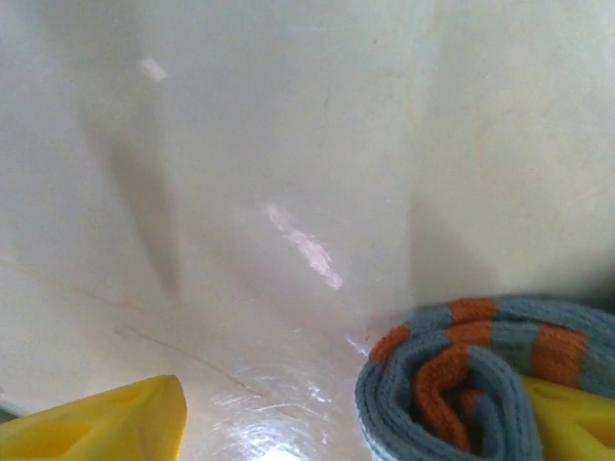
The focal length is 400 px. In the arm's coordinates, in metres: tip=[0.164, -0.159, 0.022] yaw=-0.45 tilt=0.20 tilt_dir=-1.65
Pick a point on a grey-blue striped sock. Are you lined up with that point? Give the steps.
Grey-blue striped sock: pixel (451, 411)
Going straight down, the gripper lands at: (332, 370)
Error right in the picture ≈ 0.022 m
Error up in the picture ≈ 0.012 m (measured in the arm's xy plane; from this camera angle, the point appears below the landing spot)
Picture right, in the arm's axes = (cos(yaw), sin(yaw)) = (cos(-0.45), sin(-0.45)) = (0.900, -0.435)
Picture up, in the arm's axes = (-sin(yaw), cos(yaw)) = (0.435, 0.900)
Move = error right * picture right + error up * picture up = 0.022 * (0.900, -0.435) + 0.012 * (0.435, 0.900) = (0.025, 0.001) m
Target = tip + move = (0.164, -0.159) + (0.025, 0.001) = (0.189, -0.158) m
Length of the move = sqrt(0.025^2 + 0.001^2) = 0.025 m
Lined up (within 0.02 m)? 0.025 >= 0.02, so no
